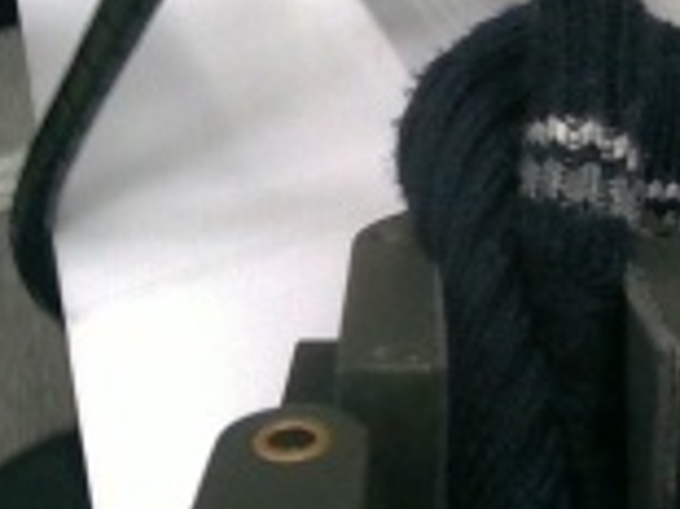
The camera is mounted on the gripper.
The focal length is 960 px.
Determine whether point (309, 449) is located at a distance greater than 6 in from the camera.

no

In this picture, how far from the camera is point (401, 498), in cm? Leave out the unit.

7.9

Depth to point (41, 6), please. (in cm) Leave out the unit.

32.5

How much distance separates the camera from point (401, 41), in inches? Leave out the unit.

11.2

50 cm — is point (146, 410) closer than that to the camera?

yes

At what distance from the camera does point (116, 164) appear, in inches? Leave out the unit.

10.6

